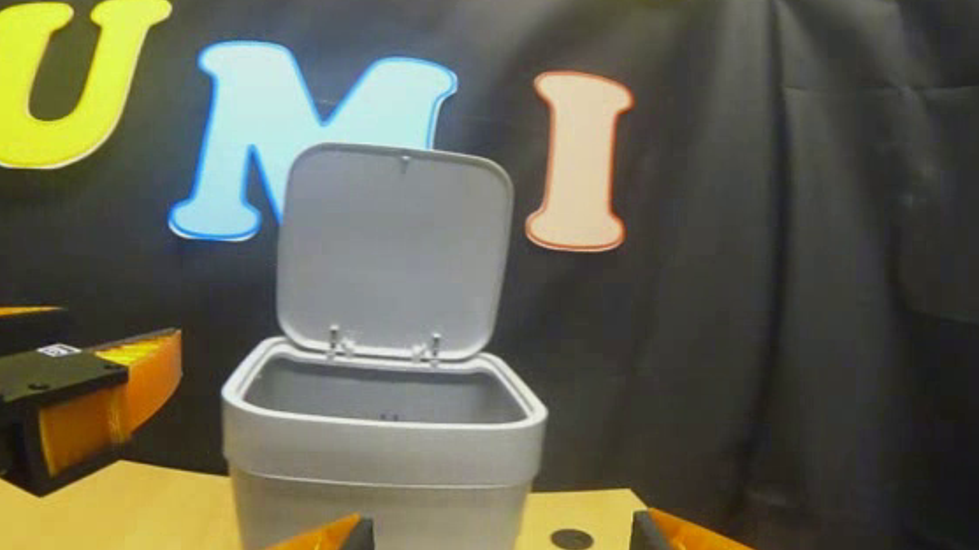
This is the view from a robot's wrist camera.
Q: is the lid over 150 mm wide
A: yes
